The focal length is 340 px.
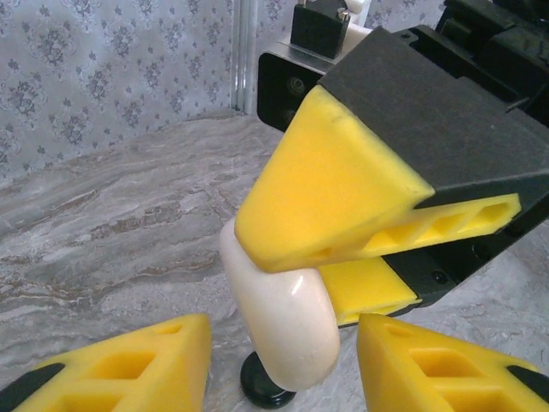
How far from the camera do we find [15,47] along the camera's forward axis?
457mm

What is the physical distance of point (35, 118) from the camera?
50.9 cm

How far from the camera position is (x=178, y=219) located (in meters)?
0.45

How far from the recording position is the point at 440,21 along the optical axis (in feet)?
0.35

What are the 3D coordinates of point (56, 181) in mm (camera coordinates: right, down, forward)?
(-330, -37, 495)

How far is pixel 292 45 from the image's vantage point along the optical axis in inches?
5.94

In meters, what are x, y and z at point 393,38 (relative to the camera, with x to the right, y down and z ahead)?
(0.030, -0.044, 0.087)

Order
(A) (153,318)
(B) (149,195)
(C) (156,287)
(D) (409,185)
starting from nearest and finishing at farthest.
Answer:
(D) (409,185) < (A) (153,318) < (C) (156,287) < (B) (149,195)

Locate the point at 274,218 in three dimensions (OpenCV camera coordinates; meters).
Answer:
(-0.001, 0.003, 0.072)

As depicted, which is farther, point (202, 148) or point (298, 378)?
point (202, 148)

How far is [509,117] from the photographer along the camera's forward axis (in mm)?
72

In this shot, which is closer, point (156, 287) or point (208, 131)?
point (156, 287)

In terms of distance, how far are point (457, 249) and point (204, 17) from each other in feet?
2.46

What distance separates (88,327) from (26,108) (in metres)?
0.37

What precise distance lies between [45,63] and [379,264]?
0.58 metres

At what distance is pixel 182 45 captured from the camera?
0.69 metres

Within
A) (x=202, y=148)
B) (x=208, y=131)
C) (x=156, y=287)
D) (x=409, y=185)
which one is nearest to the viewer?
(x=409, y=185)

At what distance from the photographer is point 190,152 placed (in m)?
0.61

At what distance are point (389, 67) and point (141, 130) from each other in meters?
0.69

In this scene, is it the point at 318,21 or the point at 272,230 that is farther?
the point at 318,21

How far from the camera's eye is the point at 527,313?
0.38m

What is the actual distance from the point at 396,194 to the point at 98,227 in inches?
17.35
